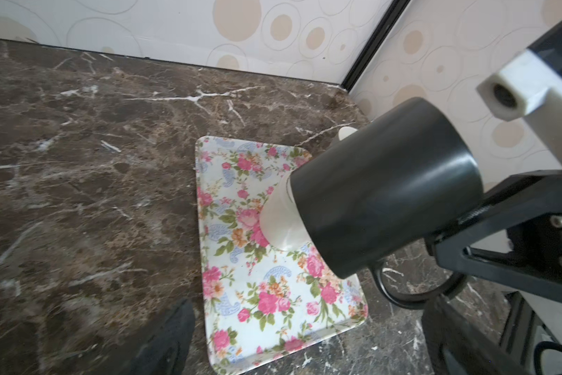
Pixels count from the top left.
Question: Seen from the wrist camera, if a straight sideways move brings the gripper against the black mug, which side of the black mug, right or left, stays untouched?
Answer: right

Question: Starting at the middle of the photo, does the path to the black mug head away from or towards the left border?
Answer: away from

